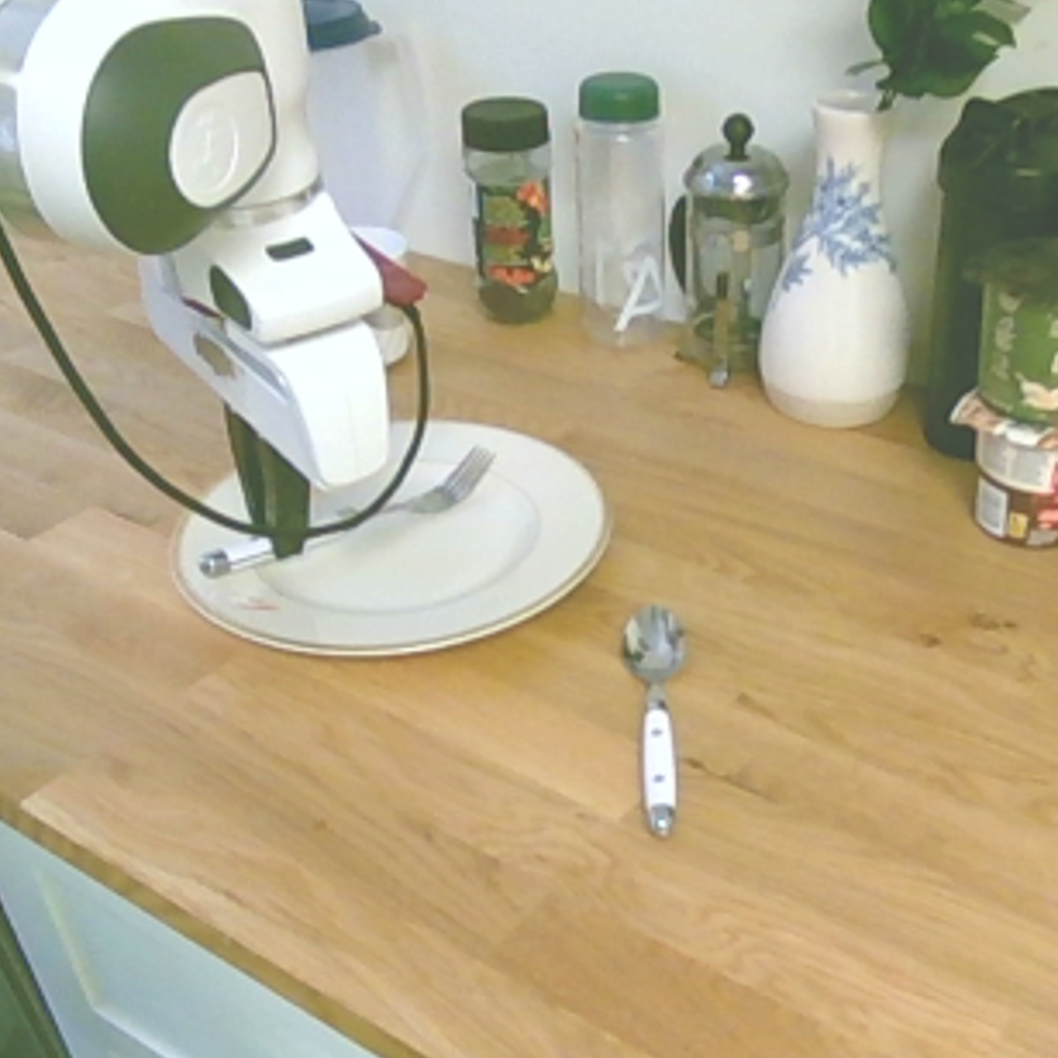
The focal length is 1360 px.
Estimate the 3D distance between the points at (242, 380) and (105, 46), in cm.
20.5
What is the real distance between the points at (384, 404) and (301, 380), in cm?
4.4
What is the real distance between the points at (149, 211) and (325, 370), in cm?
11.9
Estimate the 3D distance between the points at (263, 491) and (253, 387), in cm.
8.3
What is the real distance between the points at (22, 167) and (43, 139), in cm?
1.5
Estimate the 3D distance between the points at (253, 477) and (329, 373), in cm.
14.5
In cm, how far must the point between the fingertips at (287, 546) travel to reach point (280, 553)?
1.3
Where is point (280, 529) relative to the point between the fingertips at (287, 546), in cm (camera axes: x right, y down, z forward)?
0.3, -0.7, -2.6
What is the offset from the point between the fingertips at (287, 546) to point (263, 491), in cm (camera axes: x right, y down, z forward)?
-0.2, -2.6, -4.2
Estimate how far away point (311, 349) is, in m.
0.613
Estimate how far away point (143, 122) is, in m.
0.491
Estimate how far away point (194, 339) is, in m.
0.702
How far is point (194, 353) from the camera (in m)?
0.710
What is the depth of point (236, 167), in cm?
53.8
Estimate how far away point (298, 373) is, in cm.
60.9
